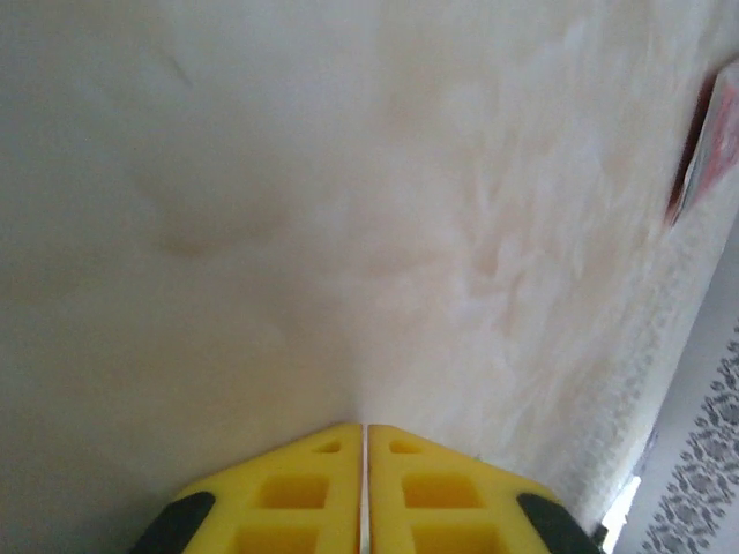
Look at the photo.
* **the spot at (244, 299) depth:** 6.4 centimetres.
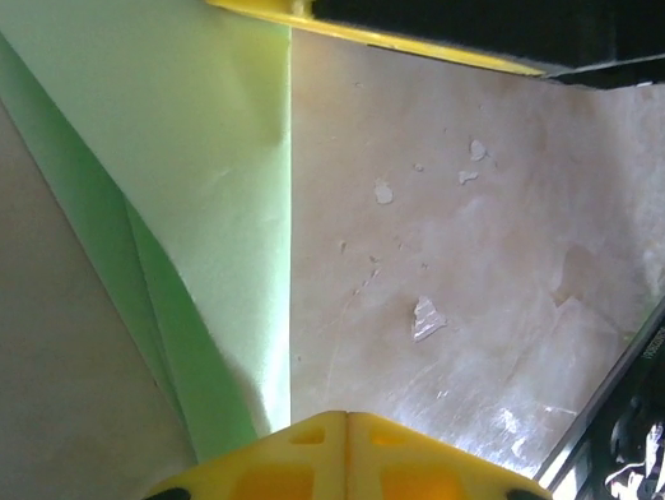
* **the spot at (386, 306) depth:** 13.7 centimetres.
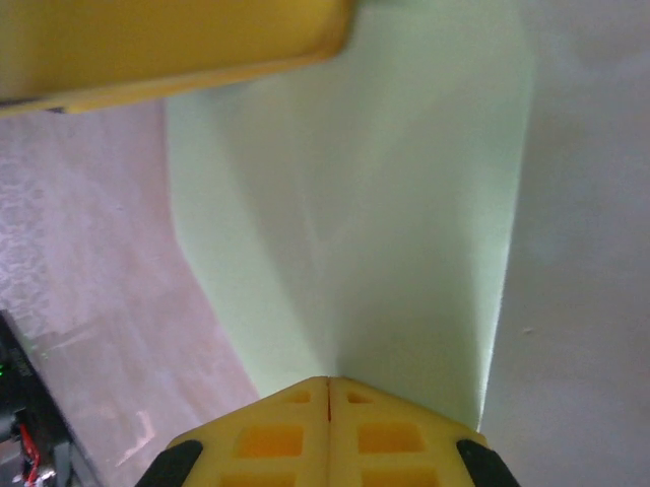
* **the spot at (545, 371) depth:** 6.4 centimetres.
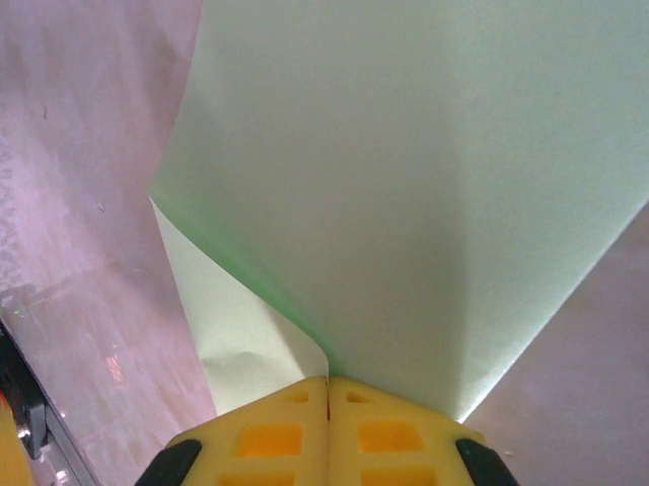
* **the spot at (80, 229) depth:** 17.3 centimetres.
